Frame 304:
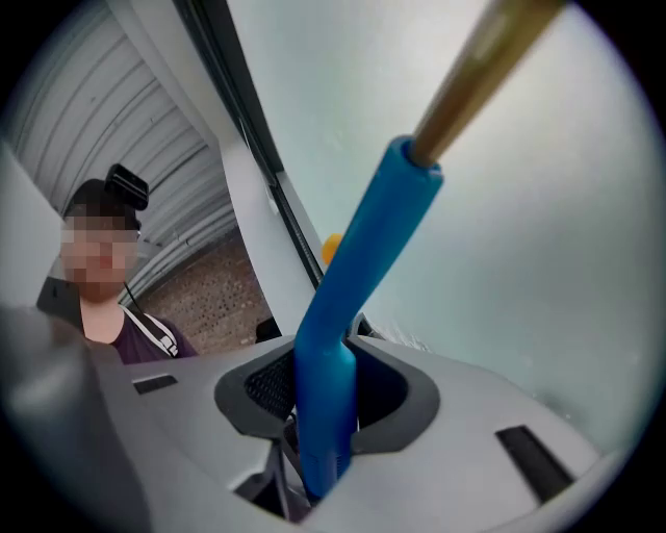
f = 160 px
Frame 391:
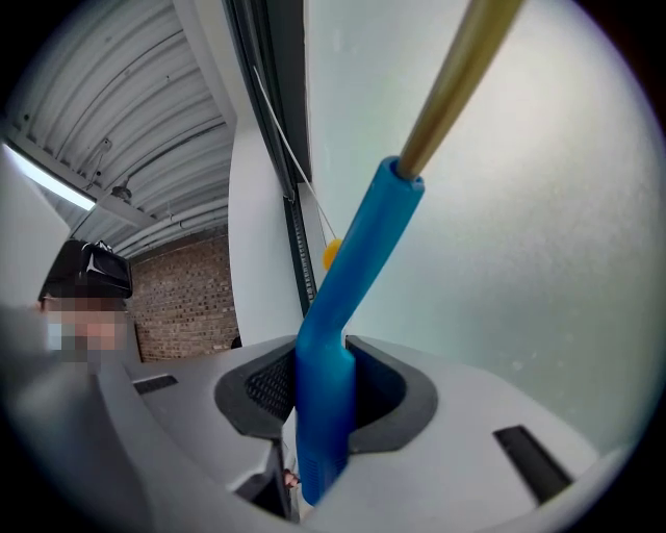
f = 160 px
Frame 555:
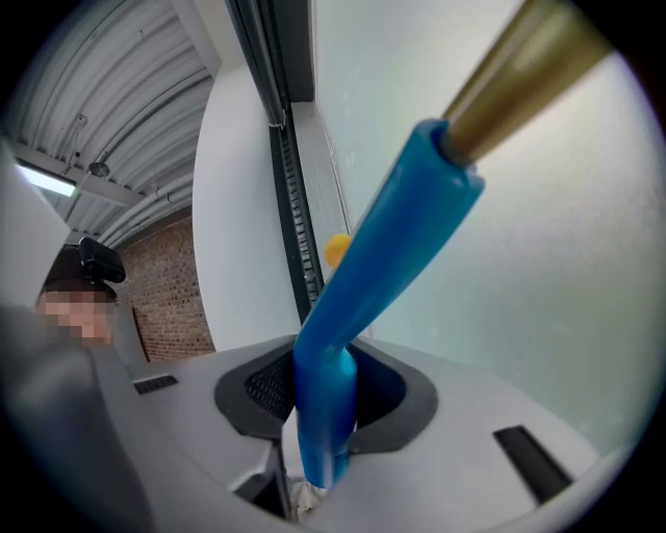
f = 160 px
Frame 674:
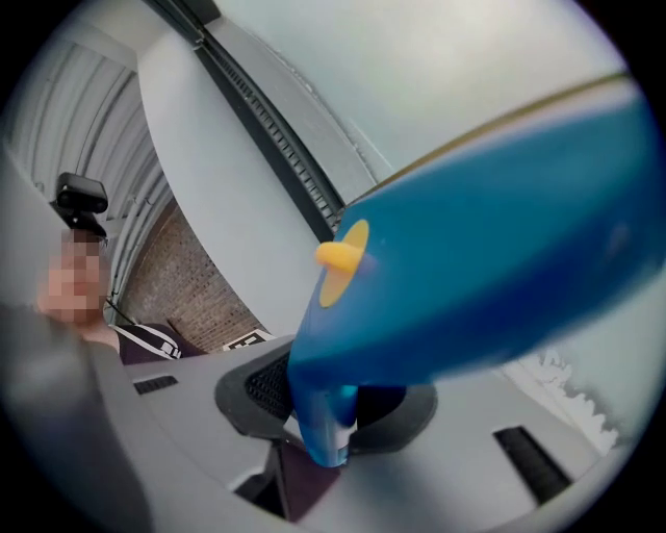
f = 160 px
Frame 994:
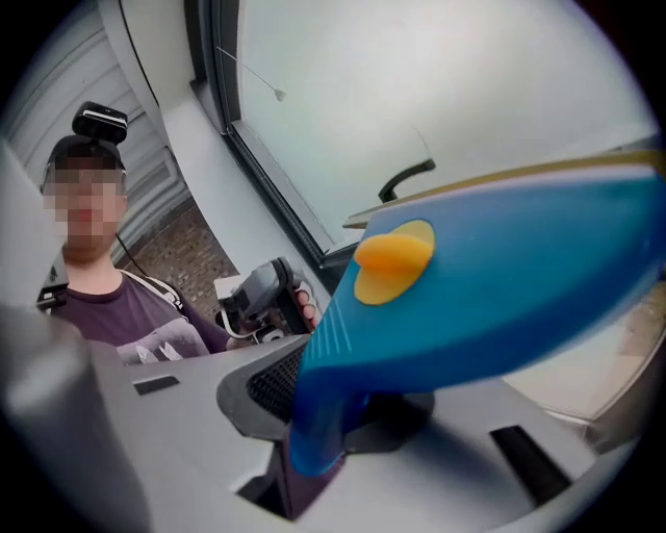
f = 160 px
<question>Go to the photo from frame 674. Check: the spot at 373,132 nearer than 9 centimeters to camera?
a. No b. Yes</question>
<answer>a.</answer>
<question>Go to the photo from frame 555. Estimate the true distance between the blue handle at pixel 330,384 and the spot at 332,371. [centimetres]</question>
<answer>0.8 centimeters</answer>
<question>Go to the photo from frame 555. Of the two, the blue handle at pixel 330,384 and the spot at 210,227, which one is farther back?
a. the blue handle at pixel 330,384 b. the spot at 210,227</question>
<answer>b.</answer>
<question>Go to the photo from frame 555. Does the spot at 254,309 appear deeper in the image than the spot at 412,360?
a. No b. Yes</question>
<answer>b.</answer>
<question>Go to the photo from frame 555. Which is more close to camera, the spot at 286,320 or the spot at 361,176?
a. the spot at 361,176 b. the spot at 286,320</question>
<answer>a.</answer>
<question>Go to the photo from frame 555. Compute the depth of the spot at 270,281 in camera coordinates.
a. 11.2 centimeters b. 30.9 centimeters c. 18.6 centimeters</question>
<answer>b.</answer>
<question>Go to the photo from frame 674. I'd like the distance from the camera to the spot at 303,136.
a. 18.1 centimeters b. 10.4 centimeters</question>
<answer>a.</answer>
